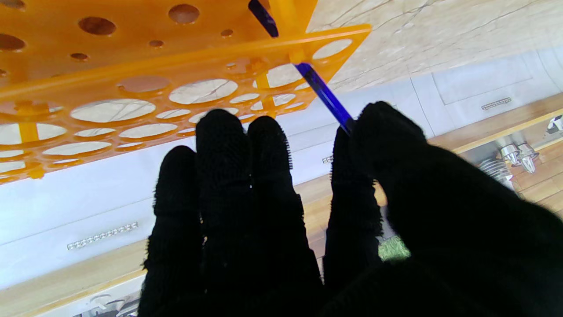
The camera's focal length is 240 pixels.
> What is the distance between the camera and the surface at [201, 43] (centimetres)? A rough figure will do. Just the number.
14
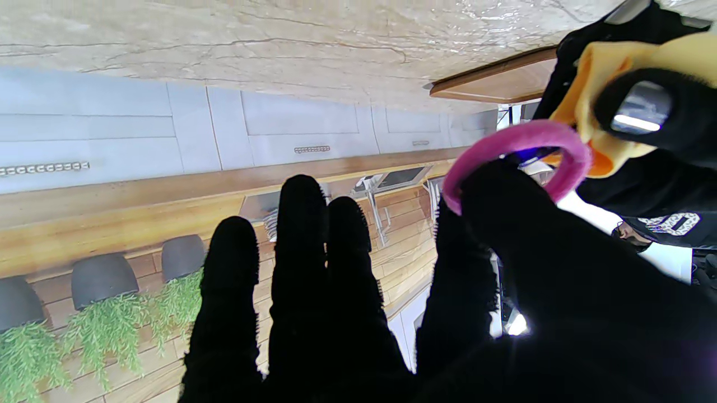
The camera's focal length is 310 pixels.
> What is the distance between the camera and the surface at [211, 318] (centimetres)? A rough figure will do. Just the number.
10
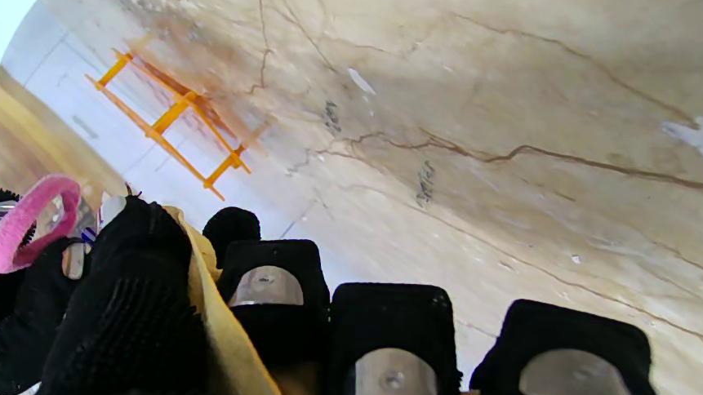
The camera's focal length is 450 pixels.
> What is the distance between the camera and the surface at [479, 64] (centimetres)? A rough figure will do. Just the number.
12
